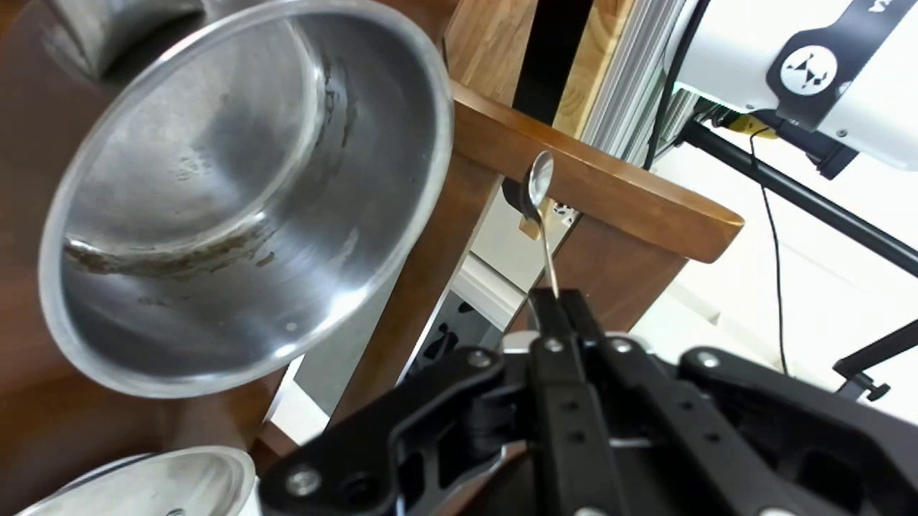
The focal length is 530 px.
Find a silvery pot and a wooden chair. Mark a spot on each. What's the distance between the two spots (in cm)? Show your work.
Silvery pot: pixel (373, 222), depth ≈ 25.4 cm
Wooden chair: pixel (594, 185), depth ≈ 32.3 cm
Offset across the image ≈ 12.7 cm
Depth offset = 32.3 - 25.4 = 6.9 cm
Distance = √(offset across the image² + depth offset²) = √(12.7² + 6.9²) = 14.5 cm
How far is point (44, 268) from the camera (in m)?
0.122
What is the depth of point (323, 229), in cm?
26.0
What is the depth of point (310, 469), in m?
0.087
